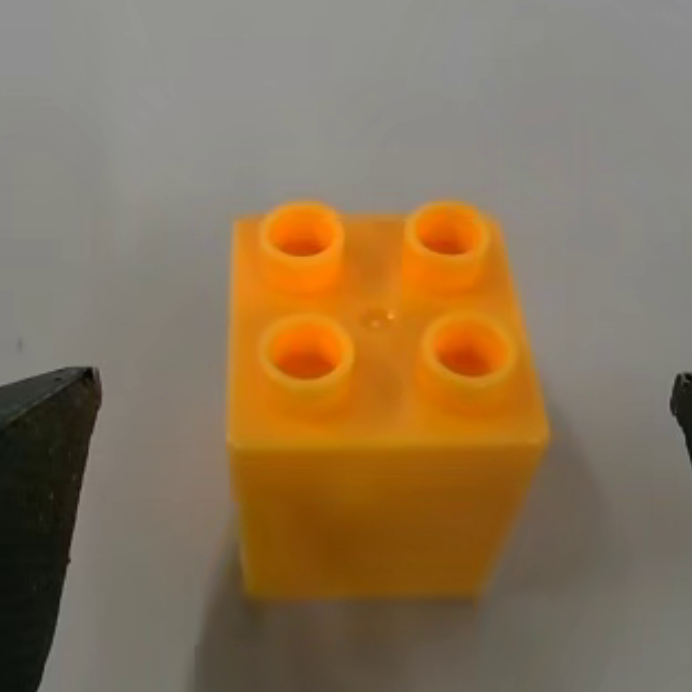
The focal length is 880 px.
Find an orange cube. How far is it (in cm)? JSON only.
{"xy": [381, 403], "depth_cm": 9.3}
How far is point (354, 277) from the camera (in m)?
0.105
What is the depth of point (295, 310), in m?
0.102
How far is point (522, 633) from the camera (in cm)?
11.3
